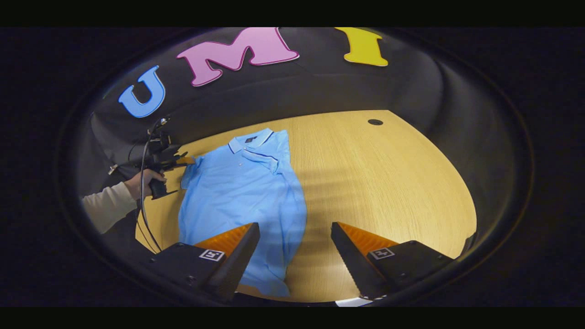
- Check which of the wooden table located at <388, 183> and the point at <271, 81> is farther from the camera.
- the point at <271, 81>
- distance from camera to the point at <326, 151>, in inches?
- 13.9 inches
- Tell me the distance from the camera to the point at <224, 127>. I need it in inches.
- 23.0 inches
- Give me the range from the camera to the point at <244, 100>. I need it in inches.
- 17.7 inches
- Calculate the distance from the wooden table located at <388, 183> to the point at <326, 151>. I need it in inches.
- 7.3 inches
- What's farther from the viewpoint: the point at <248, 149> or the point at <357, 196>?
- the point at <248, 149>
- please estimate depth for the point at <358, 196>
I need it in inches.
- 9.7 inches
